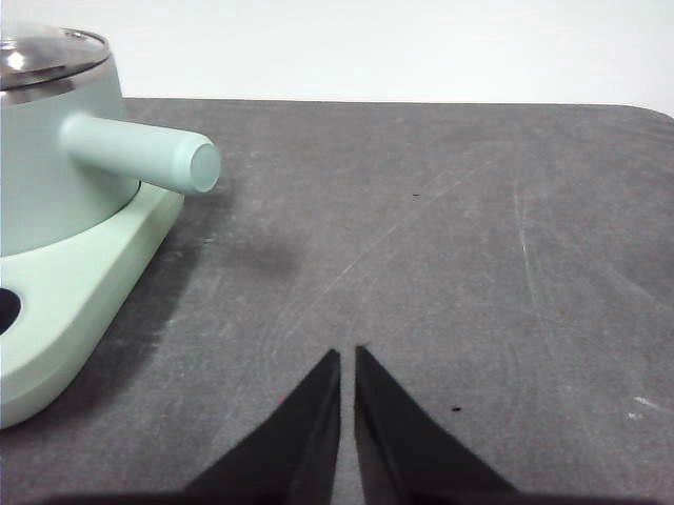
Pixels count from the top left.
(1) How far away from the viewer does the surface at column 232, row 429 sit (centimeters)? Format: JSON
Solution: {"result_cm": 23.7}
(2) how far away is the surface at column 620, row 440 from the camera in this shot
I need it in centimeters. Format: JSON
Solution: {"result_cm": 23.6}
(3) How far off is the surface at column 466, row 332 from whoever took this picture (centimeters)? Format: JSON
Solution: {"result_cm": 29.8}
